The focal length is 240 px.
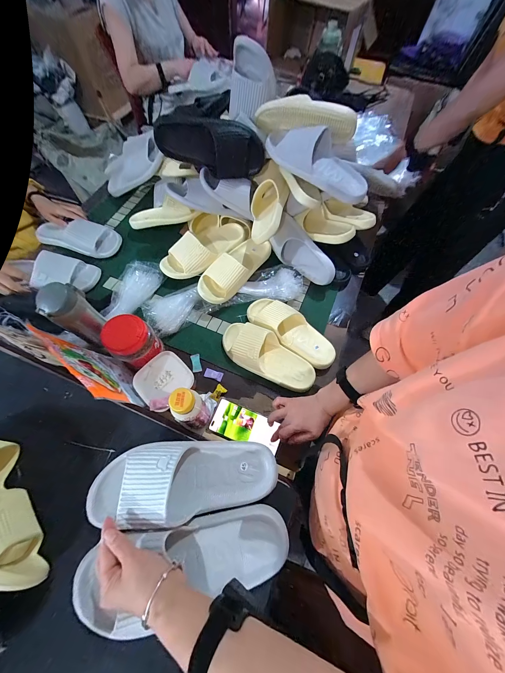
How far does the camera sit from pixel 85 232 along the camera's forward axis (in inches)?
27.32

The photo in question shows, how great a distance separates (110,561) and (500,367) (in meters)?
0.453

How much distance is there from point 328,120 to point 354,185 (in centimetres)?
16.7

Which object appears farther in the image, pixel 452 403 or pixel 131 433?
pixel 131 433

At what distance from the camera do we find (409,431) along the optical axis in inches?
8.98

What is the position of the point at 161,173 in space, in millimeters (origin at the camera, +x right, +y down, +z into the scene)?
(-292, -524, 761)

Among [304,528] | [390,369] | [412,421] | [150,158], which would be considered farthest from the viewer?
[150,158]

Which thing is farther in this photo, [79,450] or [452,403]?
[79,450]

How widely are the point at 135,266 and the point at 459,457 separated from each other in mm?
786

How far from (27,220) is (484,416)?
116.7cm

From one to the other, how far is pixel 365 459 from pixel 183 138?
74.5 cm

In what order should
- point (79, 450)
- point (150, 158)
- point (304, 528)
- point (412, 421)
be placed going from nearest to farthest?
point (412, 421)
point (79, 450)
point (304, 528)
point (150, 158)

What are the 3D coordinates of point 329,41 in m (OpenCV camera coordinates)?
(0.309, -1.175, 0.943)

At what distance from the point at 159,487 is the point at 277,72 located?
181.5 cm

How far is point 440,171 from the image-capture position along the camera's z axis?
826 mm

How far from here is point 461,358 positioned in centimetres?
21.0

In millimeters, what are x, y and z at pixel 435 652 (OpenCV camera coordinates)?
(132, 229, 171)

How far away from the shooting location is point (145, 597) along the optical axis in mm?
256

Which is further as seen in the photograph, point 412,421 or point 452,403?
point 412,421

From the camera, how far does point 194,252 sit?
657 mm

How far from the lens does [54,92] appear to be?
1704mm

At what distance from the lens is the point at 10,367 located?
0.478 metres

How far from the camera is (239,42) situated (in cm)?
51.7
